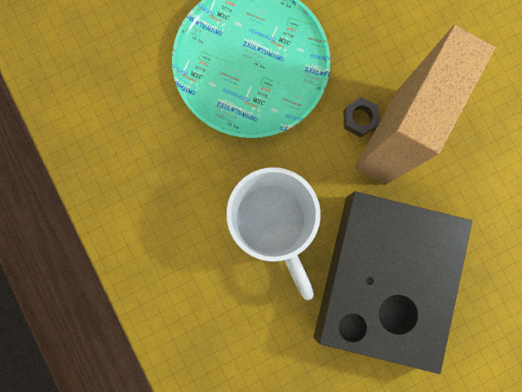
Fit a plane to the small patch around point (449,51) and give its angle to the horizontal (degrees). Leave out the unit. 0
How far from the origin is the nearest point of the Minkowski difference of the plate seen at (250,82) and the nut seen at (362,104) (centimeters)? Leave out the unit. 2.6
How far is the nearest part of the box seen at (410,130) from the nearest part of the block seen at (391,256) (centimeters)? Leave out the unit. 2.1
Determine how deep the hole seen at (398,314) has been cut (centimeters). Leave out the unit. 4.0
